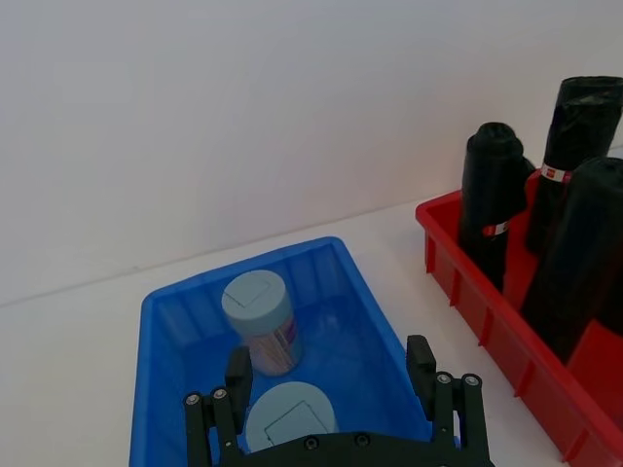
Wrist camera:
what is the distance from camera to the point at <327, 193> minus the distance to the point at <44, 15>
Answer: 15.8 cm.
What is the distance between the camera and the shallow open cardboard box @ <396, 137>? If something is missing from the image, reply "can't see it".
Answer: can't see it
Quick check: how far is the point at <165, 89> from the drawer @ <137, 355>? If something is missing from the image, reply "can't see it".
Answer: can't see it
